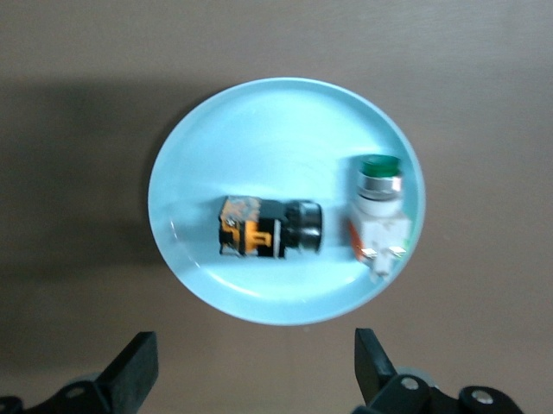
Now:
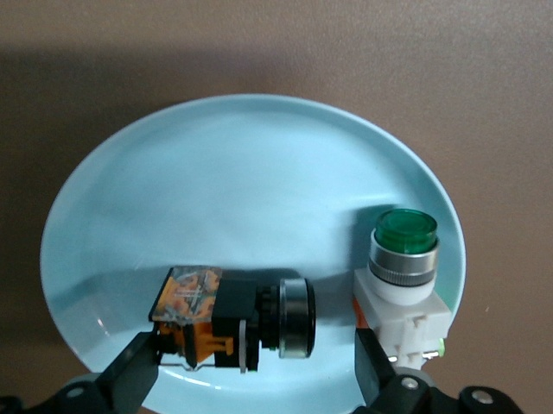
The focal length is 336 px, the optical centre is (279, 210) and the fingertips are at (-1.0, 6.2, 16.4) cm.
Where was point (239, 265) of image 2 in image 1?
[272, 196]
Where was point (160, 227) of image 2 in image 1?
[220, 169]
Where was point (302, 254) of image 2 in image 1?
[314, 188]
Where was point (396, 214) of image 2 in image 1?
[375, 156]
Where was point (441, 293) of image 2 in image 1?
[405, 211]
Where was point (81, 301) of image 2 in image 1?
[166, 218]
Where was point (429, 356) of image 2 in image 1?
[396, 253]
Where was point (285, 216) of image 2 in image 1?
[303, 161]
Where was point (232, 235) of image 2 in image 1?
[267, 175]
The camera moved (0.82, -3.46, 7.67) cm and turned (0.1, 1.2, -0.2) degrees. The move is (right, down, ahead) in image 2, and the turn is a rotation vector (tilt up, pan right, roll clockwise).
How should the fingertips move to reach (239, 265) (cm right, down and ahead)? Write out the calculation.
In image 1: (272, 196)
Lens distortion: small
With the camera's turn undone = (272, 196) rotated by (-0.1, -1.2, 0.2) degrees = (265, 197)
Parallax in y = 197 - 265 = -68 px
Pixels from centre = 197 - 210 = -13 px
Depth = (focal length * move down - pixels from centre * move ahead) / parallax = (336 * (-3.46) - (-13) * 7.67) / (-68) = (-1162.56 - (-99.71)) / (-68) = -1062.85 / (-68) = 15.6 cm
Right of the camera = (x - centre x) * depth / focal length = (239 - 279) * 15.6 / 336 = -1.9 cm
Down from the camera = (y - centre y) * depth / focal length = (265 - 210) * 15.6 / 336 = 2.6 cm
From the fingertips = (right, down, depth) - fingertips = (-1.9, 2.6, 15.6) - (-1.0, 6.2, 16.4) = (-0.9, -3.6, -0.8) cm
Would the fingertips close on that exact spot? no
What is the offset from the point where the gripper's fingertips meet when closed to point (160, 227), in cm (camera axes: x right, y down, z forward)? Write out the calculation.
In image 1: (220, 169)
Lens distortion: small
With the camera's turn undone = (220, 169) rotated by (-0.1, -1.2, 0.2) degrees = (213, 169)
Parallax in y = 169 - 227 = -58 px
Pixels from centre = 169 - 210 = -41 px
Depth = (focal length * move down - pixels from centre * move ahead) / parallax = (336 * (-3.46) - (-41) * 7.67) / (-58) = (-1162.56 - (-314.47)) / (-58) = -848.09 / (-58) = 14.6 cm
Right of the camera = (x - centre x) * depth / focal length = (160 - 279) * 14.6 / 336 = -5.2 cm
Down from the camera = (y - centre y) * depth / focal length = (227 - 210) * 14.6 / 336 = 0.7 cm
From the fingertips = (right, down, depth) - fingertips = (-5.2, 0.7, 14.6) - (-1.0, 6.2, 16.4) = (-4.2, -5.5, -1.8) cm
Would the fingertips close on that exact spot? no
